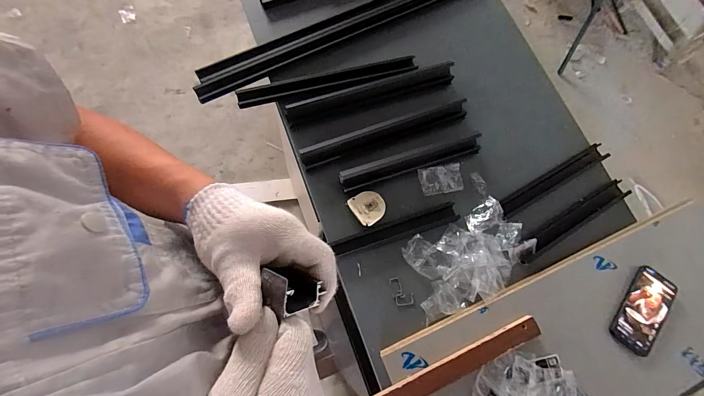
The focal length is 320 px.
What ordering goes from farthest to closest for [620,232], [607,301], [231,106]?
[231,106]
[620,232]
[607,301]

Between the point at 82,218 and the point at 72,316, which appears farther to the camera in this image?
the point at 82,218

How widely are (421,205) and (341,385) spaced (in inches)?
35.34

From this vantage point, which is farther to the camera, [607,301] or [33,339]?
[607,301]

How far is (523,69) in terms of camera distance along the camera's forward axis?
30.89 inches

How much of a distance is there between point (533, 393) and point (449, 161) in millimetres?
453

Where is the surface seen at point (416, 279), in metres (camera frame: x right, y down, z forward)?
(0.127, 0.161, 0.632)

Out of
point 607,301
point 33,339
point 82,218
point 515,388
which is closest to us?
point 33,339

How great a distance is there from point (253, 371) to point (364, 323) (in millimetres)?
414

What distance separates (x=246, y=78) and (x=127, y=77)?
1343 millimetres

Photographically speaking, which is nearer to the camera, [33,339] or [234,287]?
[33,339]

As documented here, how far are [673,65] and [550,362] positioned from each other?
2114 millimetres

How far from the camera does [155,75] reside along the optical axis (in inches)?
65.39

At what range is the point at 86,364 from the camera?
161 millimetres

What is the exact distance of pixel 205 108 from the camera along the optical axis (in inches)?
62.70

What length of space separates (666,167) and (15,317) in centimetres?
249.7

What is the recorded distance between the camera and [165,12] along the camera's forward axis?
1779 millimetres

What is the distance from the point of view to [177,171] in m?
0.304

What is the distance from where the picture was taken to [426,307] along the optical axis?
0.616 metres

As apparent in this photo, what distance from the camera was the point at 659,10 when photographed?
1.762m

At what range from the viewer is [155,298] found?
8.84 inches

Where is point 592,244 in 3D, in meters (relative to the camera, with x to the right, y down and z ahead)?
(0.509, 0.098, 0.676)

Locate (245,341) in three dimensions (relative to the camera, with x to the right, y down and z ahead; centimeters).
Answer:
(-7.7, 10.4, 23.1)
